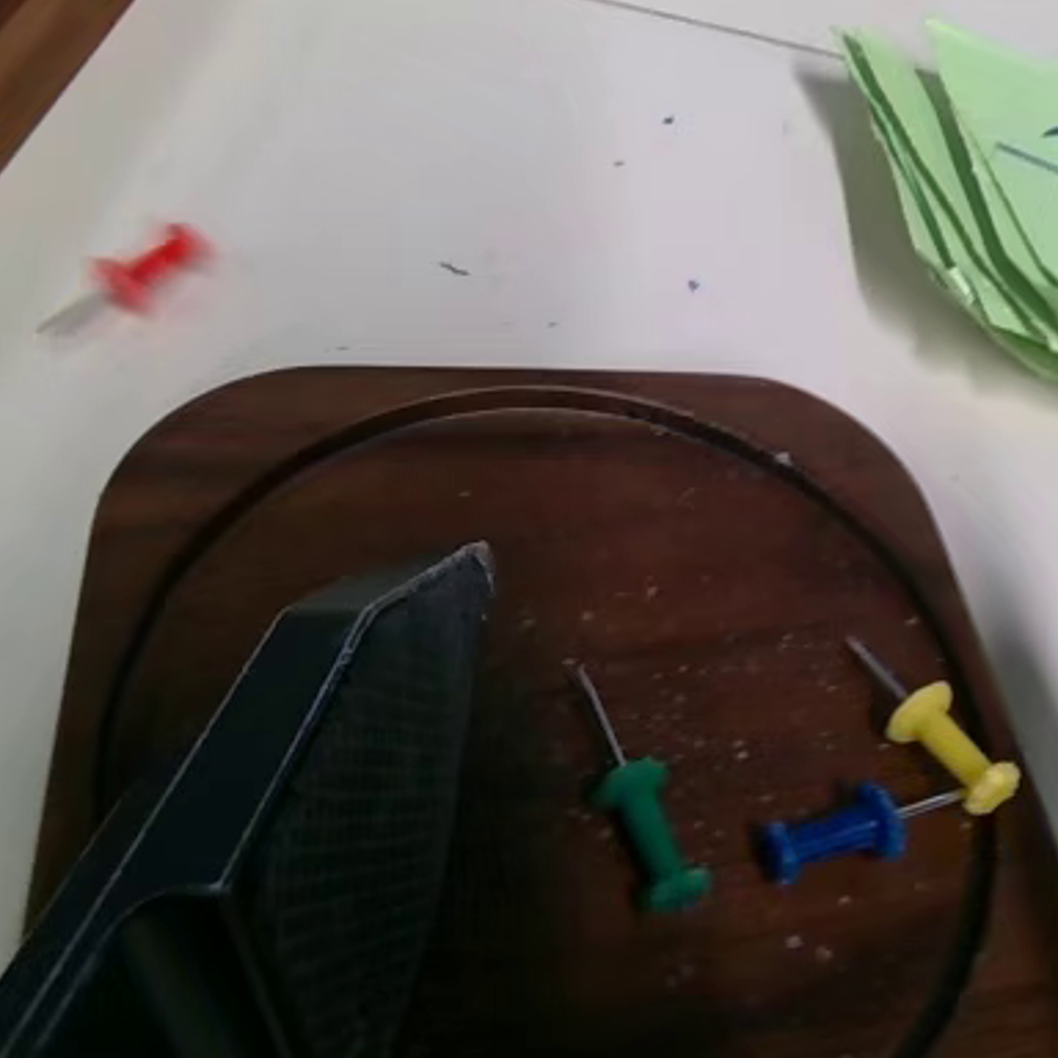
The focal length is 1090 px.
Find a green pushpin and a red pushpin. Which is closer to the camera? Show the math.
Green pushpin: at (629, 792), depth ≈ 12.0 cm
Red pushpin: at (128, 287), depth ≈ 15.1 cm
Depths: 12.0 < 15.1
Closer: green pushpin
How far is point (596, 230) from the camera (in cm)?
18.0
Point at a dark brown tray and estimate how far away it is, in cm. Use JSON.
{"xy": [690, 530], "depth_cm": 14.5}
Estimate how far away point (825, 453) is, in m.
0.157
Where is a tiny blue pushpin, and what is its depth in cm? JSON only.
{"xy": [869, 825], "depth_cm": 12.5}
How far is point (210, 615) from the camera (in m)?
0.118
